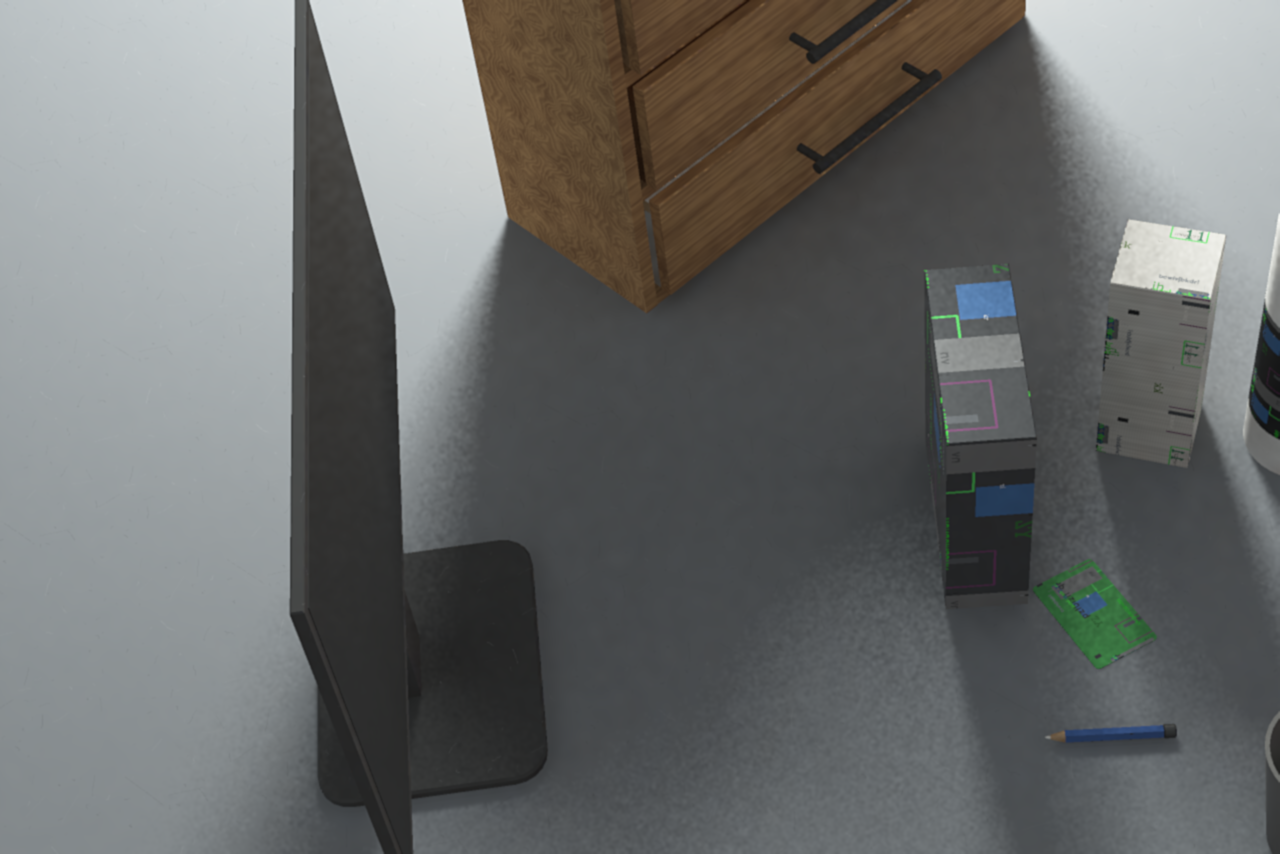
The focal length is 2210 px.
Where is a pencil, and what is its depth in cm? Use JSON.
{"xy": [1115, 733], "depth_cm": 157.2}
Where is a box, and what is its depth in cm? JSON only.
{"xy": [1158, 341], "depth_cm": 162.7}
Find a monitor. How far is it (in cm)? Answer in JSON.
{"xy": [361, 529], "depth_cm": 140.3}
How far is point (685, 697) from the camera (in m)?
1.640
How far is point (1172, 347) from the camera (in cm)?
162.7
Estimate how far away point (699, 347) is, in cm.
186.0
